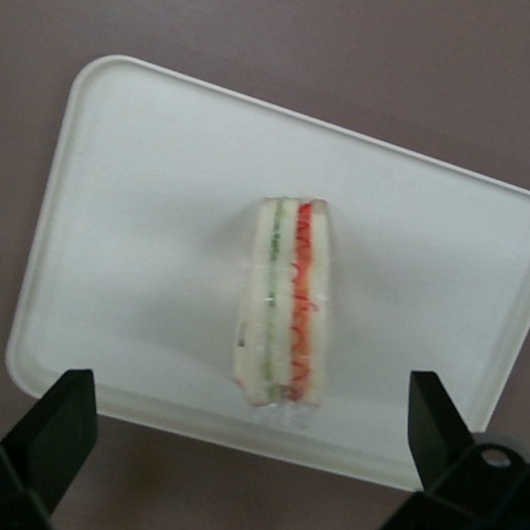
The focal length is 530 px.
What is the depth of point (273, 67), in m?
0.38
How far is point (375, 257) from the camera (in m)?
0.41
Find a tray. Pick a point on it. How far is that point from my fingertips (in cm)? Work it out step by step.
Where the fingertips would meet: pixel (256, 378), depth ≈ 16.3 cm
Tray: pixel (169, 159), depth ≈ 38.5 cm
Forward = object depth - fingertip depth = 38.5 - 16.3 = 22.2 cm
Right of the fingertips ≈ -7.9 cm
Down from the fingertips ≈ -8.7 cm
Straight-line distance = √(forward² + right² + down²) = √(22.2² + (-7.9)² + (-8.7)²) = 25.1 cm
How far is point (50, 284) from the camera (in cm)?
39.6
